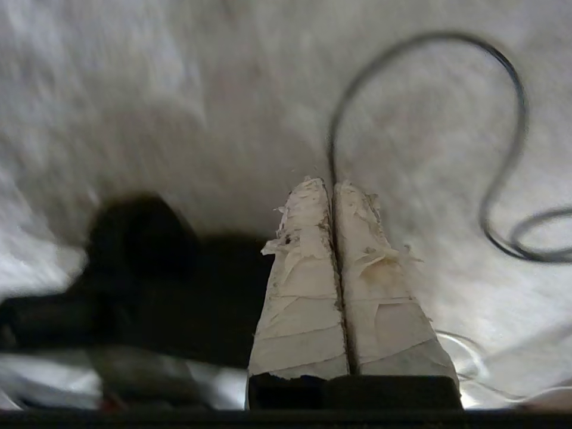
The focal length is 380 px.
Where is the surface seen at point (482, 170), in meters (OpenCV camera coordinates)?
(0.230, -0.052, 0.440)

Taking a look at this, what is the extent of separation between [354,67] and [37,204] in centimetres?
49.7

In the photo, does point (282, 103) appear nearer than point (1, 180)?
Yes

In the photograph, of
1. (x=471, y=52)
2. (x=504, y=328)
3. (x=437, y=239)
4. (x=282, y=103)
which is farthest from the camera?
(x=504, y=328)

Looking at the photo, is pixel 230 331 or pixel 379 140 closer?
pixel 230 331

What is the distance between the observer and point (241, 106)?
421 mm

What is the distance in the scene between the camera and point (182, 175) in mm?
502

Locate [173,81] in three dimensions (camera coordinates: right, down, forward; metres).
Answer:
(-0.119, -0.141, 0.411)

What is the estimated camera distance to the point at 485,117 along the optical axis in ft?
1.296

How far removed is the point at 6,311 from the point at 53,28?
0.957ft

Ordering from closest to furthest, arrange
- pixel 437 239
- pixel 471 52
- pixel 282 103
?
pixel 471 52 → pixel 282 103 → pixel 437 239

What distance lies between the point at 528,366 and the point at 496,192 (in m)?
0.512

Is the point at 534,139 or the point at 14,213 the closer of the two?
the point at 534,139

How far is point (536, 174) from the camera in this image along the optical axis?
0.436 metres

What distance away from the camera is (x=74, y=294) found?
1.271 feet

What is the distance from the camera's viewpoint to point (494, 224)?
0.498 metres

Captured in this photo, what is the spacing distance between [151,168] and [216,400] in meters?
0.294

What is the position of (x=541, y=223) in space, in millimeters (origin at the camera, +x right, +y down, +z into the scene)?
(333, 12, 487)

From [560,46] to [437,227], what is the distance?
0.250 metres

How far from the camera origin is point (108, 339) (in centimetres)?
33.8

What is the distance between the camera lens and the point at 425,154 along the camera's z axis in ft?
1.429

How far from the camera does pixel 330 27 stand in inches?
13.92

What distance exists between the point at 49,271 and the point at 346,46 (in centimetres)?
64.6
